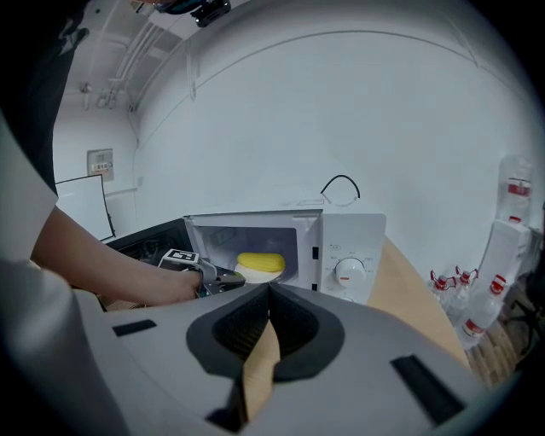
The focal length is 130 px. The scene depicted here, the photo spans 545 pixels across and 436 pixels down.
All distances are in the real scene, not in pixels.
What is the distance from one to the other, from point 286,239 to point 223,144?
2.202ft

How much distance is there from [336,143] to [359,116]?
7.97 inches

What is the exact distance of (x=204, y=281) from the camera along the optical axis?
194 mm

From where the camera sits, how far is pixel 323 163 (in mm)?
568

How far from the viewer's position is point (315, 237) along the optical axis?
0.601ft

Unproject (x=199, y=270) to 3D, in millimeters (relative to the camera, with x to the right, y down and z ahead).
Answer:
(-129, 93, 200)

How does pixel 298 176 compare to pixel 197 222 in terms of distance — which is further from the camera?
pixel 298 176

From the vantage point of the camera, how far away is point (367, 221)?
12.4cm

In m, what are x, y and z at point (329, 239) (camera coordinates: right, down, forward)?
(0.069, 0.026, 0.148)

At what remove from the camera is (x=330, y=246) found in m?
0.15

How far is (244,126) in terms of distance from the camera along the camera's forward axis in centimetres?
63.1

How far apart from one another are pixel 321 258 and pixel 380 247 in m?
0.07

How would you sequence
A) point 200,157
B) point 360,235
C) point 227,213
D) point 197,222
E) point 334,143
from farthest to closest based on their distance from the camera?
1. point 200,157
2. point 334,143
3. point 197,222
4. point 227,213
5. point 360,235

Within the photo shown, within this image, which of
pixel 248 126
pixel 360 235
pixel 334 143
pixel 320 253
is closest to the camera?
pixel 360 235

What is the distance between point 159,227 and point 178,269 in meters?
0.12

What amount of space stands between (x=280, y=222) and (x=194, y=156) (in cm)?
93.7

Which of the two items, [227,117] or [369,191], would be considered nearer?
[369,191]

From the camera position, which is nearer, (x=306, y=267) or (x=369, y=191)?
(x=306, y=267)

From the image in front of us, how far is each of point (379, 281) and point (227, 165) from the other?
0.87 metres

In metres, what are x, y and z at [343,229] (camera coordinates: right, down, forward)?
(0.082, 0.013, 0.138)

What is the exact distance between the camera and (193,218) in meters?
0.29

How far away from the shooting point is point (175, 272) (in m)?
0.17

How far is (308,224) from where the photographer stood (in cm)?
18.3
